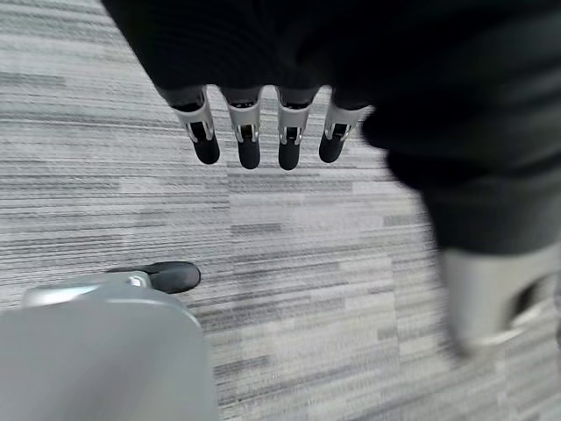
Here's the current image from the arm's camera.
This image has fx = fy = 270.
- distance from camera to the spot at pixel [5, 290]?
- 50.1 centimetres
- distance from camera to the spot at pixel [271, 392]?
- 64.4 centimetres
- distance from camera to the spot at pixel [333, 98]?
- 13.7 centimetres
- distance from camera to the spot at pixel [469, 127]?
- 6.4 centimetres
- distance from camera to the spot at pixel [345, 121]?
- 14.9 centimetres
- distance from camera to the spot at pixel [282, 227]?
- 66.6 centimetres
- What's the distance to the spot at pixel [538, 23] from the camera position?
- 4.8 centimetres
